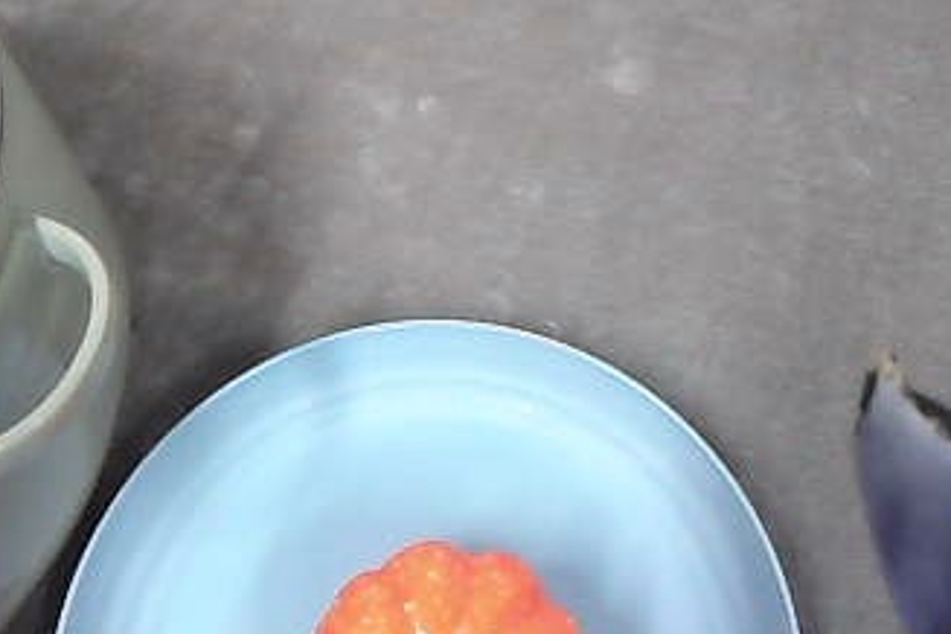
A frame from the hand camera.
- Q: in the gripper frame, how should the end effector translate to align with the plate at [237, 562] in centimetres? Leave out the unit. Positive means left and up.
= [+5, -18]
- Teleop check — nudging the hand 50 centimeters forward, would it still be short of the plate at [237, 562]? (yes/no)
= no
